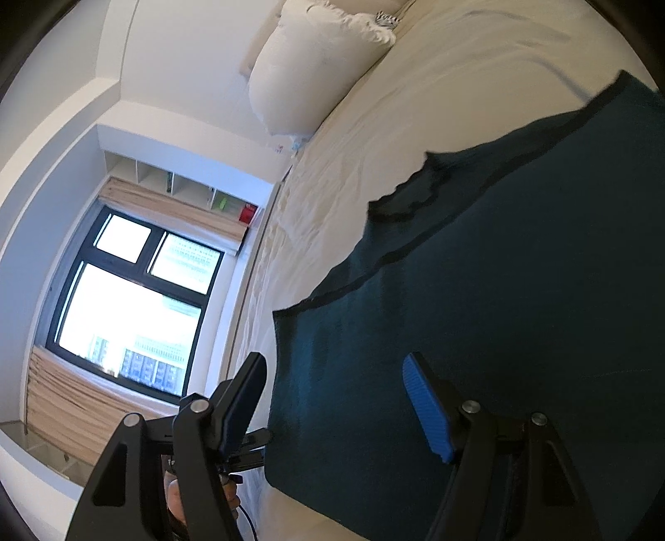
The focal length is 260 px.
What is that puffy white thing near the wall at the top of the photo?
It is a white pillow.
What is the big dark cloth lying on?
The dark cloth is lying on a bed with a cream-coloured sheet.
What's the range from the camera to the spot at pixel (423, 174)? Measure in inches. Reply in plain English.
Somewhere near 8.8 inches.
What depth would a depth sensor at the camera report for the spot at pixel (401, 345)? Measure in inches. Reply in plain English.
About 7.3 inches.
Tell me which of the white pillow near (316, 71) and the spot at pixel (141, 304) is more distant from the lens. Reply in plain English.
Looks like the spot at pixel (141, 304).
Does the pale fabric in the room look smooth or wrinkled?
Wrinkled, with soft creases
